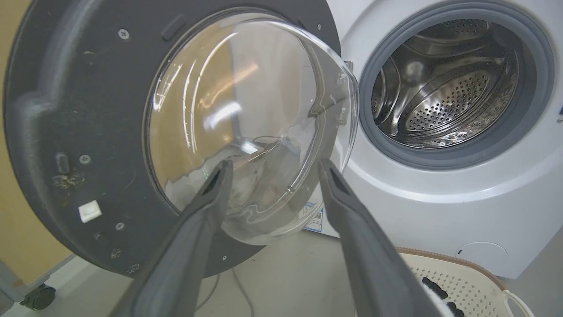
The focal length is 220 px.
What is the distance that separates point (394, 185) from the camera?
54.6 cm

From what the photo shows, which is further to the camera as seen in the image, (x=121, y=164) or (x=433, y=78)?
(x=433, y=78)

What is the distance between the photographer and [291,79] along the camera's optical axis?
9.89 inches

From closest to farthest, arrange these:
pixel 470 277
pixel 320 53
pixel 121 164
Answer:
pixel 121 164, pixel 320 53, pixel 470 277

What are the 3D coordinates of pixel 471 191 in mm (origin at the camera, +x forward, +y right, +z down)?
(482, 443, 85)

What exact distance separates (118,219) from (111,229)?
0.038 feet

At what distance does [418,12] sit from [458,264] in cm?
53.5

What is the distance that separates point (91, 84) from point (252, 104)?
5.53 inches

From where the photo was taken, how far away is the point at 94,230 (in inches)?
7.80

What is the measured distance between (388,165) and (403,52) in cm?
43.6

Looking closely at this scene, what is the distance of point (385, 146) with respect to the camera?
0.516m

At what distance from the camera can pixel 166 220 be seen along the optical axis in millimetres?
247

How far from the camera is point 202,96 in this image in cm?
21.5

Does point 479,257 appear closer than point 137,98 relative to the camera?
No

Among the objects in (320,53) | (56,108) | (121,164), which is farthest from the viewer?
(320,53)

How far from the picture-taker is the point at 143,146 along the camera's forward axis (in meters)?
0.207

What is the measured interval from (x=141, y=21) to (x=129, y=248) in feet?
0.737

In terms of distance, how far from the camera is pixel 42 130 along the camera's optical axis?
0.504ft

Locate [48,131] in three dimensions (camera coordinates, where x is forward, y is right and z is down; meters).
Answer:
(0.156, -0.177, -0.017)

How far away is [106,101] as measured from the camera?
177 mm

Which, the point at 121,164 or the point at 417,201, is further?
the point at 417,201

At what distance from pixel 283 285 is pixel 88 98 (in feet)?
2.012

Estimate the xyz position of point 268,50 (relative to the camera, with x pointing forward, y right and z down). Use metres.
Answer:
(0.235, -0.013, -0.113)
